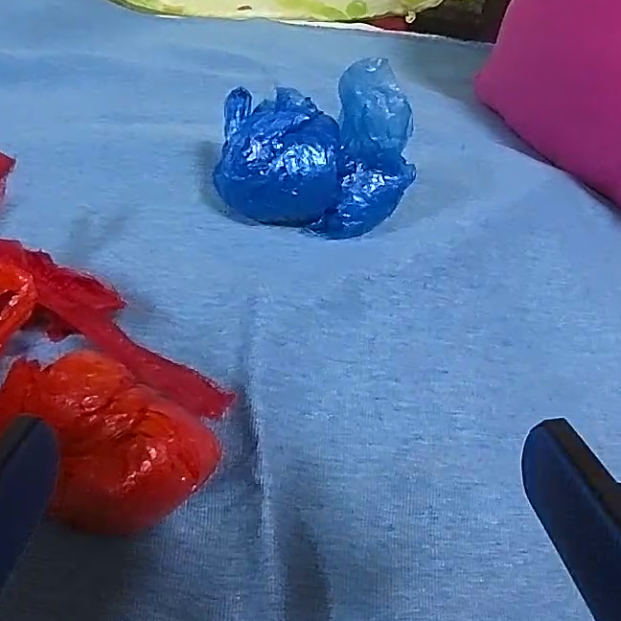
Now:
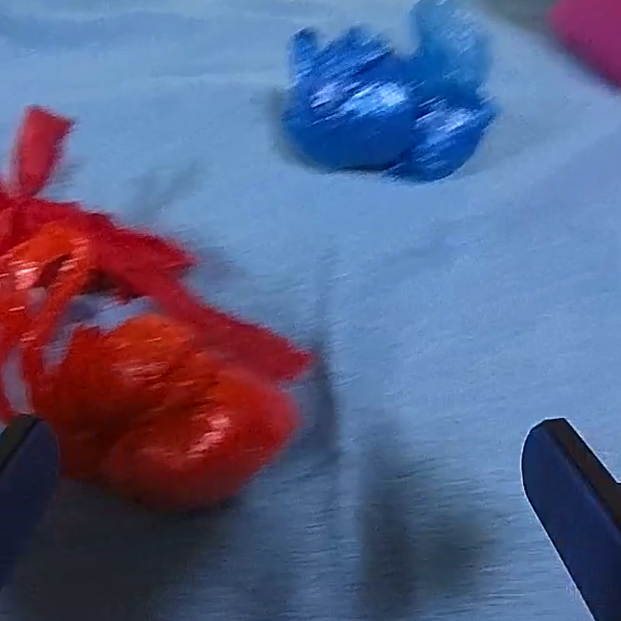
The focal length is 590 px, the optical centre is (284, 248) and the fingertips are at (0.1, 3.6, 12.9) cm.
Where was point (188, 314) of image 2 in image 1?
[119, 353]
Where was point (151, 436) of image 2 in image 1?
[87, 464]
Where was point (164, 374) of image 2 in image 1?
[100, 406]
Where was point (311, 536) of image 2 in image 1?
[234, 560]
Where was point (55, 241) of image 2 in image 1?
[1, 277]
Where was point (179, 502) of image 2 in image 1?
[111, 527]
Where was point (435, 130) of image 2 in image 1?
[357, 190]
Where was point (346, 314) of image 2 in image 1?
[266, 359]
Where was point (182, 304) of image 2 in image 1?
[114, 343]
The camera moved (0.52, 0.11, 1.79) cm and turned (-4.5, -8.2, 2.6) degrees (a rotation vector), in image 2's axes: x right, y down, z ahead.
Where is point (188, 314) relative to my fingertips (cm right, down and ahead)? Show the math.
Same point in image 1: (119, 353)
Lens distortion: too large to triangulate
Depth by eye: about 19.5 cm
Right of the camera = (x - centre x) * depth / focal length = (188 - 284) * 19.5 / 590 = -3.2 cm
Down from the camera = (y - centre y) * depth / focal length = (314 - 248) * 19.5 / 590 = 2.2 cm
Offset = (right, down, depth) - fingertips = (-3.2, 2.2, 19.5) - (0.1, 3.6, 12.9) = (-3.3, -1.4, 6.6) cm
Between the fingers? no
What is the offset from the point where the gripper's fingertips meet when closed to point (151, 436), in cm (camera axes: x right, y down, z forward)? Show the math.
Same point in image 1: (87, 464)
Lens distortion: too large to triangulate
Depth by eye: about 15.9 cm
Right of the camera: about -3.8 cm
Down from the camera: about 5.3 cm
Offset = (right, down, depth) - fingertips = (-3.8, 5.3, 15.9) - (0.1, 3.6, 12.9) = (-3.9, 1.7, 3.0) cm
Between the fingers? no
